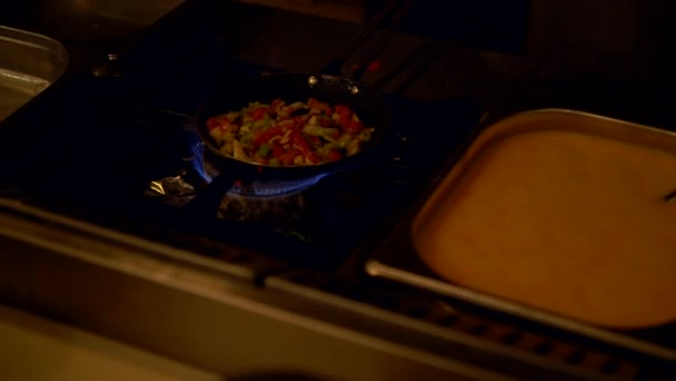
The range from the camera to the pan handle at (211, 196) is 1.6 metres.
